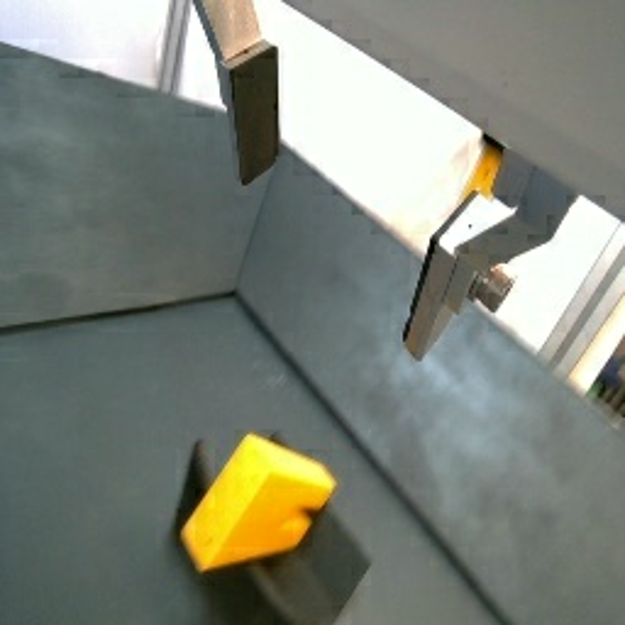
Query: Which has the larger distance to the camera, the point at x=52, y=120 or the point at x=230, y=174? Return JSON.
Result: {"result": "point at x=230, y=174"}
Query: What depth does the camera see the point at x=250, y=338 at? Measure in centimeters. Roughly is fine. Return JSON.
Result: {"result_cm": 51}
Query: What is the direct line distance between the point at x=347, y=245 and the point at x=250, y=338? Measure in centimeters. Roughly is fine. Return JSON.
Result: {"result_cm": 17}
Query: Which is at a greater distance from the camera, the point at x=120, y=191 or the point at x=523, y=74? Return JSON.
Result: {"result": "point at x=120, y=191"}
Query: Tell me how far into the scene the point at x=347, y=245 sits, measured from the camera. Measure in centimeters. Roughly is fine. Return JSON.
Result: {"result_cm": 55}
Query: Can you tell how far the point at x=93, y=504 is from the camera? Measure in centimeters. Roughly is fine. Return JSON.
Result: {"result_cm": 29}
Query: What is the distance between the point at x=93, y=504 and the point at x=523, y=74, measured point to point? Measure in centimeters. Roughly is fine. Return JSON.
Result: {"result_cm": 33}
